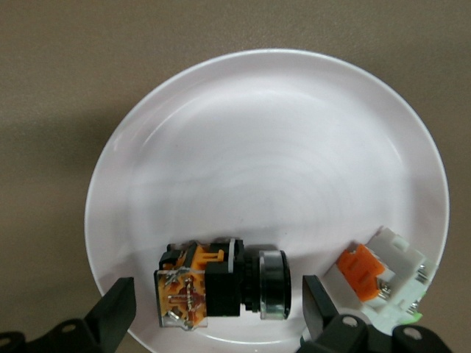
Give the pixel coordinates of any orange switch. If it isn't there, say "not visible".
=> (220,282)
